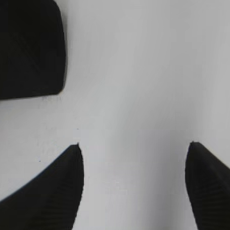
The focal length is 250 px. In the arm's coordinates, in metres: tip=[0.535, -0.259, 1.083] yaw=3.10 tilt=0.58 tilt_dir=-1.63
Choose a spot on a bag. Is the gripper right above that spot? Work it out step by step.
Bag: at (21, 50)
Where the gripper would land: (130, 154)
Offset right in the picture ≈ -0.136 m
Offset up in the picture ≈ 0.129 m
Picture right, in the arm's axes = (cos(yaw), sin(yaw)) = (cos(3.10), sin(3.10)) = (-0.999, 0.042)
Picture up, in the arm's axes = (-sin(yaw), cos(yaw)) = (-0.042, -0.999)
Move = offset right * picture right + offset up * picture up = -0.136 * (-0.999, 0.042) + 0.129 * (-0.042, -0.999) = (0.130, -0.135) m
Goal = tip + move = (0.535, -0.259) + (0.130, -0.135) = (0.665, -0.394) m
Distance to move = sqrt(0.130^2 + (-0.135)^2) = 0.187 m
Lined up (within 0.02 m)? 0.187 >= 0.02, so no
